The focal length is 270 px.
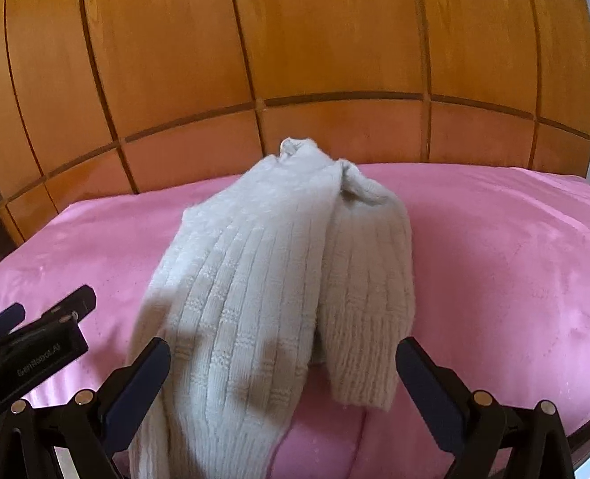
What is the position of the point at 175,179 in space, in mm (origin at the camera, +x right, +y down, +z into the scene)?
(-293, -154, 619)

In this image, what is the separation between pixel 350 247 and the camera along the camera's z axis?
10.00 inches

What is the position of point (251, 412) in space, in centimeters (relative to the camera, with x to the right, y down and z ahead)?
(-2.8, 11.5, 15.4)

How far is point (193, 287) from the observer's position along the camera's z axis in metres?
0.209

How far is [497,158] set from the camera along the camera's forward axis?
1.800 feet

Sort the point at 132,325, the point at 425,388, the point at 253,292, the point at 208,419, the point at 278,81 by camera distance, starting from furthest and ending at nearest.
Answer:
the point at 278,81, the point at 132,325, the point at 253,292, the point at 208,419, the point at 425,388

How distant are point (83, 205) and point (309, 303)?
74.7 centimetres

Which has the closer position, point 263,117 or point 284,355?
point 284,355

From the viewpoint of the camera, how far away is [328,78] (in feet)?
1.593

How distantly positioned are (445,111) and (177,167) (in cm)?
64.0

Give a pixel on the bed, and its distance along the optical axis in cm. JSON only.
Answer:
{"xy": [505, 269], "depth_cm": 26.3}

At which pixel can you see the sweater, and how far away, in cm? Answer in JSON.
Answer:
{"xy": [264, 287], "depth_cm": 21.2}

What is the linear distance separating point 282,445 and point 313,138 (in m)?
0.554

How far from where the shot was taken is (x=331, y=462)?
5.61 inches

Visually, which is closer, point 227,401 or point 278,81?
point 227,401

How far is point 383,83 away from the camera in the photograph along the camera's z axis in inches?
19.05

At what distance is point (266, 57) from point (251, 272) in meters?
0.461

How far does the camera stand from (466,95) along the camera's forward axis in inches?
18.46

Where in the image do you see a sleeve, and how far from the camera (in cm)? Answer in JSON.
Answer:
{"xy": [367, 305], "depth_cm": 19.9}

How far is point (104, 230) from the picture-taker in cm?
47.6
